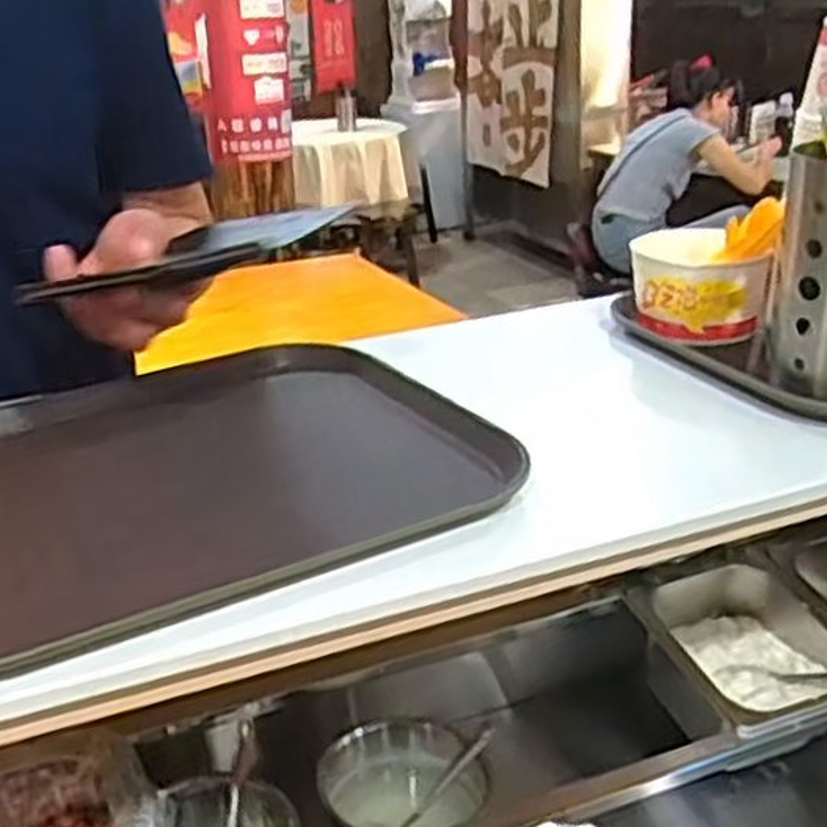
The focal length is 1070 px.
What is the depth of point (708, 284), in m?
0.867
